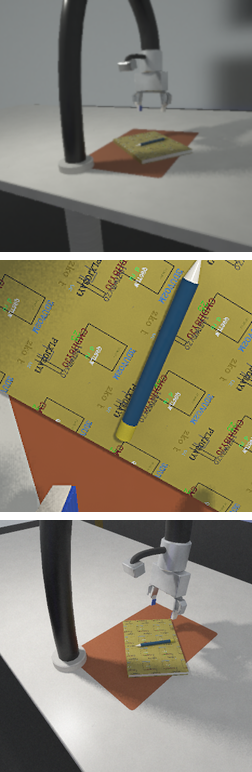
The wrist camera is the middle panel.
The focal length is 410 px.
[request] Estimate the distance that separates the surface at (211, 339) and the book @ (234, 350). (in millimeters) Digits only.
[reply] 14
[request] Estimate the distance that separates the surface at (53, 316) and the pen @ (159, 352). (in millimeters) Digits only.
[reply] 62
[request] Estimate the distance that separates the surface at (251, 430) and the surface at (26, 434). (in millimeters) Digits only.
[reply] 139
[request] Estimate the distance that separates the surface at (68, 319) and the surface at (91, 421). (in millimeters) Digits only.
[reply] 61
